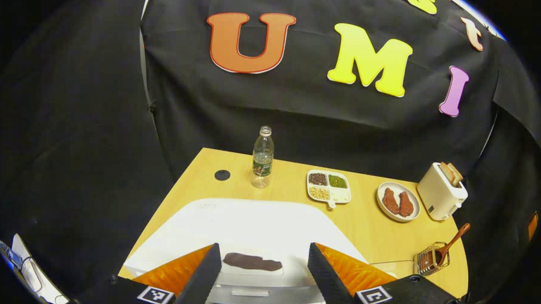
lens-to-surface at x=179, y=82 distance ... 66.7 centimeters.
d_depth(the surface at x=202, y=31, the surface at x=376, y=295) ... 50.2 centimeters.
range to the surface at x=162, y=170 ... 88.0 centimeters.
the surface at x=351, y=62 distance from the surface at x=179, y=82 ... 66.4 centimeters.
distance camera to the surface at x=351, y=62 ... 59.6 centimeters.
